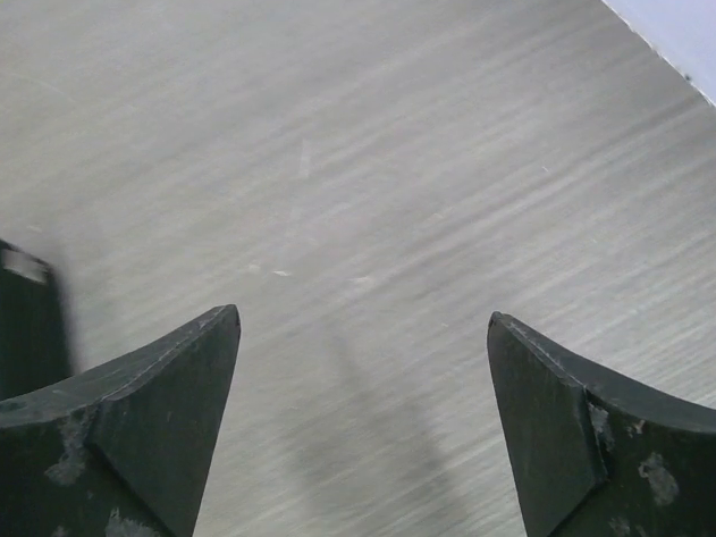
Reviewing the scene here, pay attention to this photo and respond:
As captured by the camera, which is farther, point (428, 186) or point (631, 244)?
point (428, 186)

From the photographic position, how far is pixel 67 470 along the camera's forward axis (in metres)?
0.068

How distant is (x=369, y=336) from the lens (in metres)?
0.276

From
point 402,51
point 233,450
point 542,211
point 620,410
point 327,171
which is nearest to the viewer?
point 620,410

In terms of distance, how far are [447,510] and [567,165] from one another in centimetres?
21.0

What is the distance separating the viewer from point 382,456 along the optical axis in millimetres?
251

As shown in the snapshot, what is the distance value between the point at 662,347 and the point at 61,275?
36.2 centimetres

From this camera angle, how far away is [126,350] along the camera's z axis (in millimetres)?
296

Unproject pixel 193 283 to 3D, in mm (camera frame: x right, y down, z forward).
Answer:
(-102, 9, 307)

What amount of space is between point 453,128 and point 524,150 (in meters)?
0.048

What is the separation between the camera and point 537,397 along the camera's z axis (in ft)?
0.347

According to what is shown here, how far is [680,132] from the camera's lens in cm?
29.5

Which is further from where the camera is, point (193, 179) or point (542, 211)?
point (193, 179)

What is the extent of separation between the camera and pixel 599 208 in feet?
0.932

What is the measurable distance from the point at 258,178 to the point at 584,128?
214 mm

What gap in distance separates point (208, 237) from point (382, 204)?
0.114 meters

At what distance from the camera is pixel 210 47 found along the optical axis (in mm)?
387

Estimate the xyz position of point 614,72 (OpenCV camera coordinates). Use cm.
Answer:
(17.0, -13.0, 32.0)

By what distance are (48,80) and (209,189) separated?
0.194 meters

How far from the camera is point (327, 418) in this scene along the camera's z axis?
0.861 feet

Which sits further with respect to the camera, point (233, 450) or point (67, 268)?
point (67, 268)

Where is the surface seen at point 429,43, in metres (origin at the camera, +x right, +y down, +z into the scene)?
(0.052, -0.163, 0.354)

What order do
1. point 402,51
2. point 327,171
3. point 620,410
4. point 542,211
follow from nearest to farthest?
point 620,410
point 542,211
point 327,171
point 402,51
